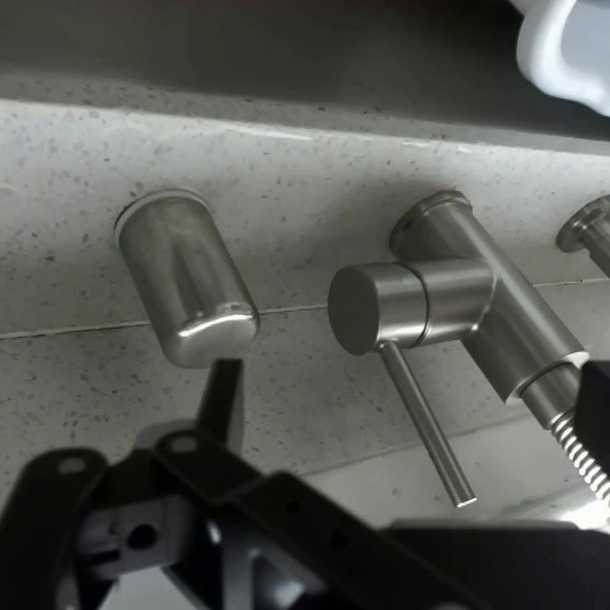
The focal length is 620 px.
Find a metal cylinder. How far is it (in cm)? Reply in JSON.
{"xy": [189, 285], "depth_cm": 24.7}
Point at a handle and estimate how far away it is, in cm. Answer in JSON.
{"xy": [434, 441], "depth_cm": 26.9}
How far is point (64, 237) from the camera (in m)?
0.263
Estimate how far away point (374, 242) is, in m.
0.363
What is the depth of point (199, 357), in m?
0.254
